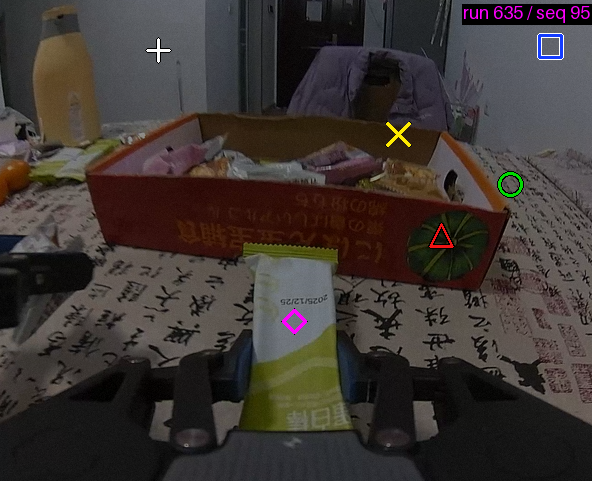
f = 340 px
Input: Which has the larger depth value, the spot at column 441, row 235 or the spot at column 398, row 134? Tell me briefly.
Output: Probably the spot at column 398, row 134.
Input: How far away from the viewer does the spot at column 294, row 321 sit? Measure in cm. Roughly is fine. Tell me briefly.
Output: About 14 cm.
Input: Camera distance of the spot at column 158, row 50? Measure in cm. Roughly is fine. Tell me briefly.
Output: 239 cm, roughly.
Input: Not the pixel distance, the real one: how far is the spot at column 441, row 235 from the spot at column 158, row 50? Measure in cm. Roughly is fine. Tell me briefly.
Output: Around 299 cm, point to point.
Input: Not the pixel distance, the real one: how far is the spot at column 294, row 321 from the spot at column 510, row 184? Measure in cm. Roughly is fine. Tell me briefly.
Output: Approximately 47 cm.
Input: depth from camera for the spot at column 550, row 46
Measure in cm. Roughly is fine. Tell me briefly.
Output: 86 cm, roughly.
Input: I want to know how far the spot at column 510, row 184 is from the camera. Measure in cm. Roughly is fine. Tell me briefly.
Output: I'd say 45 cm.
